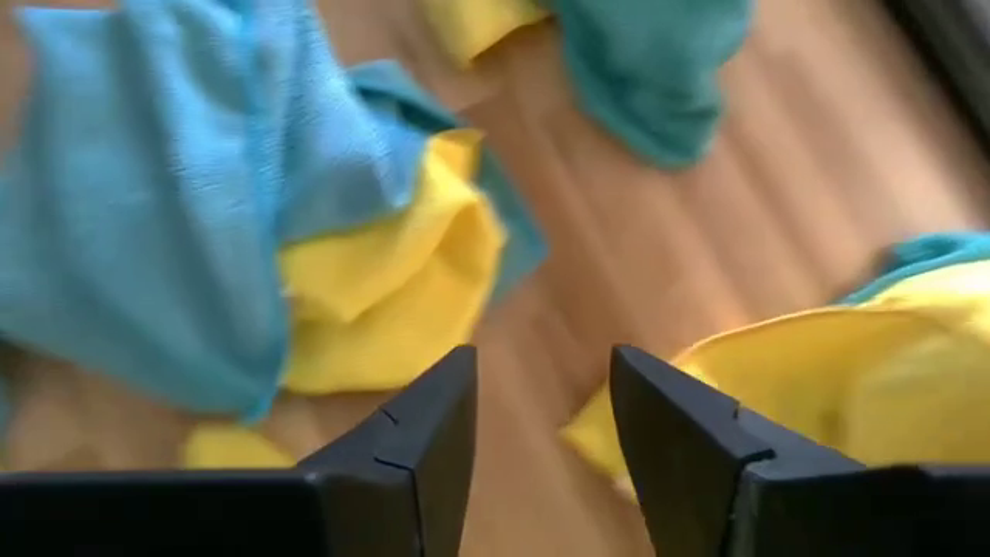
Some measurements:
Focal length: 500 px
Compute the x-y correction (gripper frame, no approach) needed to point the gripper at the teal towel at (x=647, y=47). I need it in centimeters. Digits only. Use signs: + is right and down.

(5.9, -7.6)

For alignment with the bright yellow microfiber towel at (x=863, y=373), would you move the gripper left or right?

right

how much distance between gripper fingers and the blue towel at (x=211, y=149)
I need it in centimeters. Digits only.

16.1

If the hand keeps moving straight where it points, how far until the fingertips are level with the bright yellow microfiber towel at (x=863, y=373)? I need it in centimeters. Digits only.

9.8

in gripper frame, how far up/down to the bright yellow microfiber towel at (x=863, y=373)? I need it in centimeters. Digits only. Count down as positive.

6.2

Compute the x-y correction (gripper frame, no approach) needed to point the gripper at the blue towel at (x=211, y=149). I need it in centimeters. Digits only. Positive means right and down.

(-12.3, -3.5)

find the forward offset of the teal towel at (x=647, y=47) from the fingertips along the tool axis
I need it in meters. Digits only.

0.175

